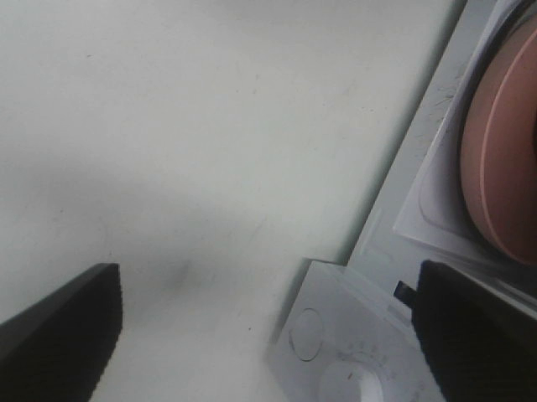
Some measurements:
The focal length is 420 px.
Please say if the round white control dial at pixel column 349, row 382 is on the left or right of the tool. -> right
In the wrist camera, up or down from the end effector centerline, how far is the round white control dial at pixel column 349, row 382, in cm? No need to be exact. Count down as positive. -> 13
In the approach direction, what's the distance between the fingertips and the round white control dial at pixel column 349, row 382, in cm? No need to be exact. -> 9
